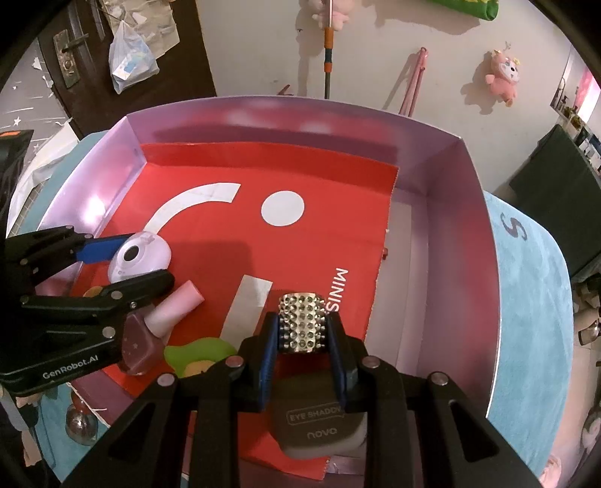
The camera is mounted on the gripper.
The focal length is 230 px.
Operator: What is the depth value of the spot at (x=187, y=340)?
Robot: 12.8 centimeters.
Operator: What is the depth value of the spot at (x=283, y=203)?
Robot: 16.6 centimeters.
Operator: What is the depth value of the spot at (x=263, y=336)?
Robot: 9.1 centimeters.
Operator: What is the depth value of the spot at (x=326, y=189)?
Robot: 16.7 centimeters.
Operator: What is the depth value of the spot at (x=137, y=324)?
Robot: 11.1 centimeters.
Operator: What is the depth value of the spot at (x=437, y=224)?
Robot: 14.1 centimeters.
